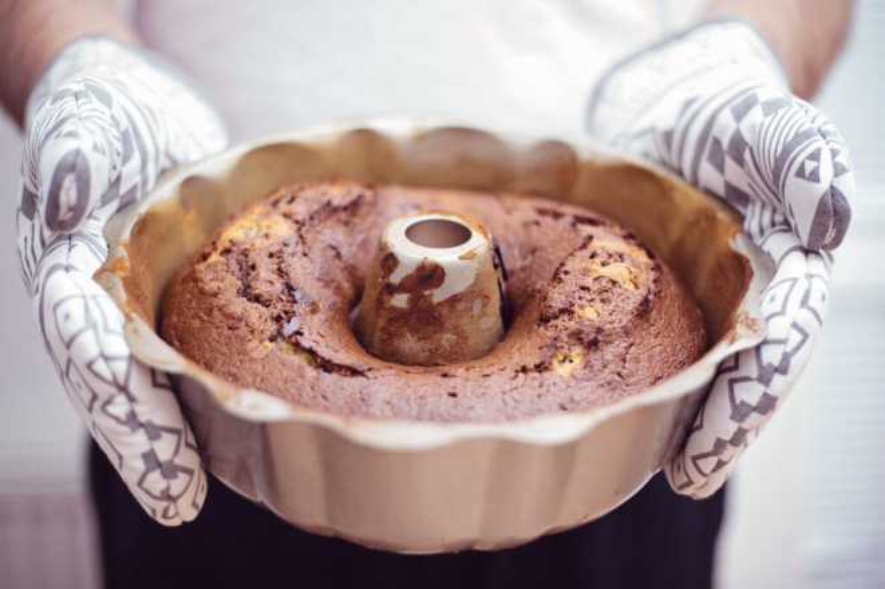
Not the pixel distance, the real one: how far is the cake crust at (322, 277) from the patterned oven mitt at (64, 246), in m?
Straight line: 0.11 meters.
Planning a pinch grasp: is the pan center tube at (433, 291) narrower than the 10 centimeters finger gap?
Yep
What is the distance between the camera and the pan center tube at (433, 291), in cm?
Estimated at 48 centimeters.
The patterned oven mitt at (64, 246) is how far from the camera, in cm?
Somewhere near 44 centimeters.
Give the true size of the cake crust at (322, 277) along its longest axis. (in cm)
My estimate is 22 centimeters.
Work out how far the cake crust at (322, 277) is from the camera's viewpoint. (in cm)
That's 50 centimeters.
